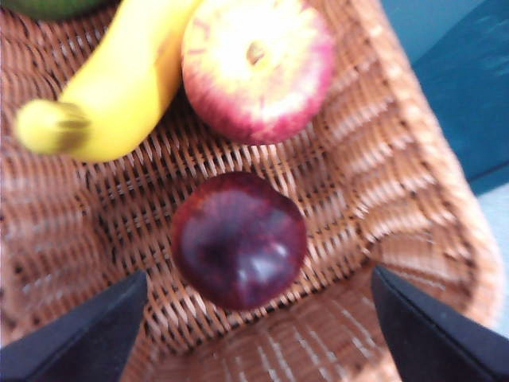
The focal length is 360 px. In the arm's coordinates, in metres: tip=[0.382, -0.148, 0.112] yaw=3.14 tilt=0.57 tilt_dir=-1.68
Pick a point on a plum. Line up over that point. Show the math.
Plum: at (238, 239)
Going straight down, the gripper lands at: (260, 277)
Offset right in the image: about -0.009 m
Offset up in the image: about 0.014 m
Image right, in the arm's axes = (cos(yaw), sin(yaw)) = (cos(3.14), sin(3.14)) = (-1.000, 0.002)
Image up, in the arm's axes = (-sin(yaw), cos(yaw)) = (-0.002, -1.000)
Move = offset right * image right + offset up * image up = -0.009 * (-1.000, 0.002) + 0.014 * (-0.002, -1.000) = (0.009, -0.014) m
Goal = tip + move = (0.382, -0.148) + (0.009, -0.014) = (0.391, -0.162) m
Length of the move = sqrt(0.009^2 + (-0.014)^2) = 0.017 m
Lined up before moving (within 0.02 m)? 0.017 < 0.02, so yes
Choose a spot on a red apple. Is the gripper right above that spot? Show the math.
Red apple: at (256, 67)
Going straight down, the gripper lands at: (260, 277)
Offset right in the image: about -0.002 m
Offset up in the image: about 0.084 m
Image right, in the arm's axes = (cos(yaw), sin(yaw)) = (cos(3.14), sin(3.14)) = (-1.000, 0.002)
Image up, in the arm's axes = (-sin(yaw), cos(yaw)) = (-0.002, -1.000)
Move = offset right * image right + offset up * image up = -0.002 * (-1.000, 0.002) + 0.084 * (-0.002, -1.000) = (0.002, -0.084) m
Goal = tip + move = (0.382, -0.148) + (0.002, -0.084) = (0.384, -0.232) m
Length of the move = sqrt(0.002^2 + (-0.084)^2) = 0.084 m
Lined up (within 0.02 m)? 0.084 >= 0.02, so no
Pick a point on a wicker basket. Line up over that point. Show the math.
Wicker basket: at (413, 182)
Going straight down, the gripper lands at: (260, 277)
Offset right in the image: about 0.073 m
Offset up in the image: about 0.042 m
Image right, in the arm's axes = (cos(yaw), sin(yaw)) = (cos(3.14), sin(3.14)) = (-1.000, 0.002)
Image up, in the arm's axes = (-sin(yaw), cos(yaw)) = (-0.002, -1.000)
Move = offset right * image right + offset up * image up = 0.073 * (-1.000, 0.002) + 0.042 * (-0.002, -1.000) = (-0.073, -0.042) m
Goal = tip + move = (0.382, -0.148) + (-0.073, -0.042) = (0.309, -0.190) m
Length of the move = sqrt((-0.073)^2 + (-0.042)^2) = 0.084 m
Lined up before moving (within 0.02 m)? 0.084 >= 0.02, so no
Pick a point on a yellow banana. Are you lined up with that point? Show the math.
Yellow banana: at (111, 88)
Going straight down, the gripper lands at: (260, 277)
Offset right in the image: about -0.059 m
Offset up in the image: about 0.074 m
Image right, in the arm's axes = (cos(yaw), sin(yaw)) = (cos(3.14), sin(3.14)) = (-1.000, 0.002)
Image up, in the arm's axes = (-sin(yaw), cos(yaw)) = (-0.002, -1.000)
Move = offset right * image right + offset up * image up = -0.059 * (-1.000, 0.002) + 0.074 * (-0.002, -1.000) = (0.059, -0.074) m
Goal = tip + move = (0.382, -0.148) + (0.059, -0.074) = (0.441, -0.222) m
Length of the move = sqrt(0.059^2 + (-0.074)^2) = 0.095 m
Lined up (within 0.02 m)? 0.095 >= 0.02, so no
